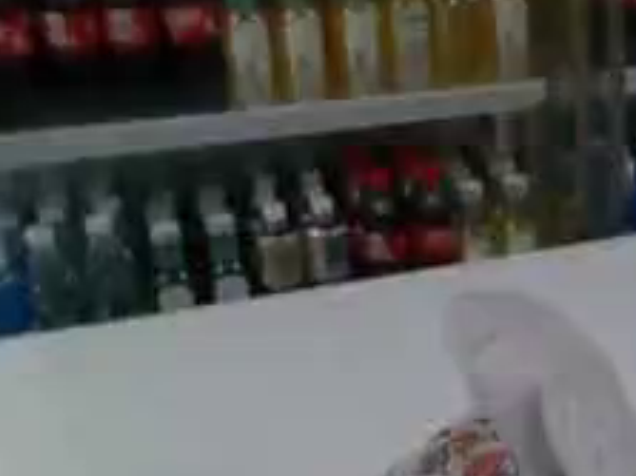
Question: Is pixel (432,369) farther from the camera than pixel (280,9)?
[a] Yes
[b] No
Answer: b

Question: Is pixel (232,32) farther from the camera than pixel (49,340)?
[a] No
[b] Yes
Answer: b

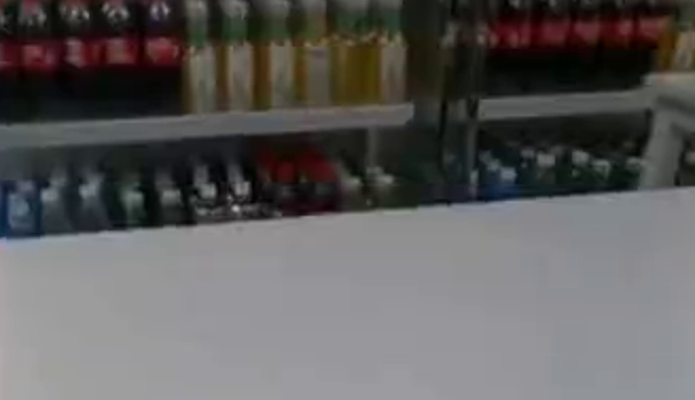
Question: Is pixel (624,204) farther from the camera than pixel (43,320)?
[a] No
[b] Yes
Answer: b

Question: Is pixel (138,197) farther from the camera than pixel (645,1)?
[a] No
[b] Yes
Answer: a

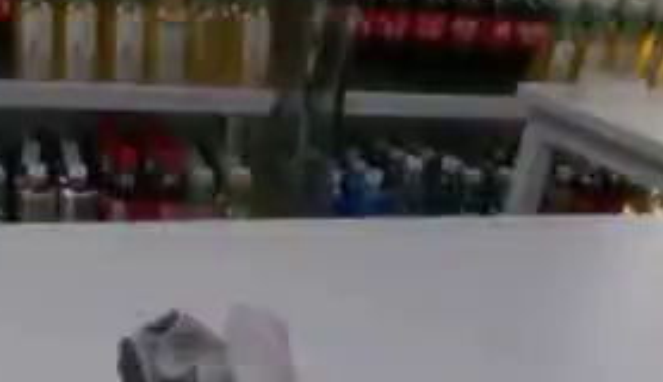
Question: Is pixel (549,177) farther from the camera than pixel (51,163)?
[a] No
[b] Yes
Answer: b

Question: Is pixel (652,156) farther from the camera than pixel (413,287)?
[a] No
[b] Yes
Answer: b

